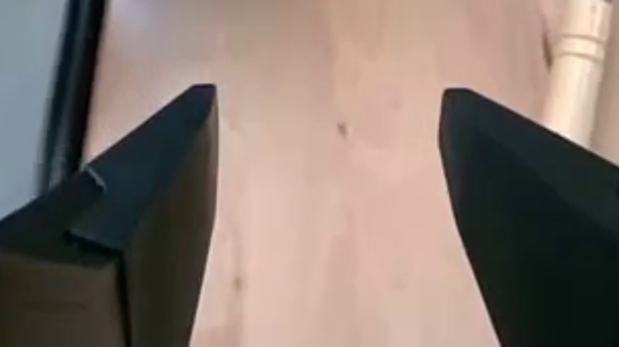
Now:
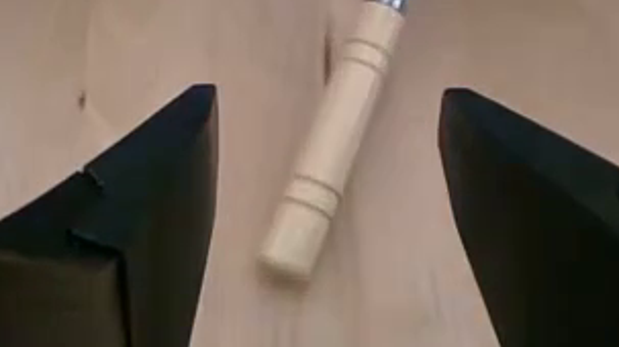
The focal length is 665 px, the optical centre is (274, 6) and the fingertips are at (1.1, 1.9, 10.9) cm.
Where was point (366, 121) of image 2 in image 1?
[593, 109]
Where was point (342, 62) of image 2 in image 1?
[558, 58]
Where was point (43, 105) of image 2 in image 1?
[313, 137]
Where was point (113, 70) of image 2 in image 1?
[361, 98]
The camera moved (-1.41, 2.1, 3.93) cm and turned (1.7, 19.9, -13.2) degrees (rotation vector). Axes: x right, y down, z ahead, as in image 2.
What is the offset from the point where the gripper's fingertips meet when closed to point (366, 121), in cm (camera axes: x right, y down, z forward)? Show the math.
Same point in image 1: (593, 109)
Lens distortion: small
Corrected for the turn = (593, 109) rotated by (-1.7, -19.9, 13.2) degrees = (313, 159)
Disparity in x = 313 - 366 = -53 px
Pixels from centre = 313 - 274 = 39 px
Depth = (focal length × move right - pixels from centre × move ahead) / disparity = (665 × (-1.41) - 39 × 3.93) / (-53) = (-937.65 - 153.27) / (-53) = -1090.92 / (-53) = 20.6 cm
Right of the camera = (x - centre x) × depth / focal length = (366 - 274) × 20.6 / 665 = 2.8 cm
Down from the camera = (y - centre y) × depth / focal length = (121 - 6) × 20.6 / 665 = 3.6 cm
Offset = (right, down, depth) - fingertips = (2.8, 3.6, 20.6) - (1.1, 1.9, 10.9) = (1.7, 1.7, 9.7) cm
Between the fingers? no
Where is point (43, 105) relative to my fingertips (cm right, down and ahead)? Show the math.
Same point in image 1: (313, 137)
Lens distortion: small
Corrected for the turn = (313, 137) rotated by (-1.7, -19.9, 13.2) degrees = (42, 143)
Disparity in y = 143 - 105 = 38 px
Pixels from centre = 143 - 6 = 137 px
Depth = (focal length × move down - pixels from centre × move ahead) / disparity = (665 × 2.1 - 137 × 3.93) / 38 = (1396.5 - 538.41) / 38 = 858.09 / 38 = 22.6 cm
Right of the camera = (x - centre x) × depth / focal length = (43 - 274) × 22.6 / 665 = -7.9 cm
Down from the camera = (y - centre y) × depth / focal length = (105 - 6) × 22.6 / 665 = 3.4 cm
Offset = (right, down, depth) - fingertips = (-7.9, 3.4, 22.6) - (1.1, 1.9, 10.9) = (-9.0, 1.5, 11.7) cm
Between the fingers? no
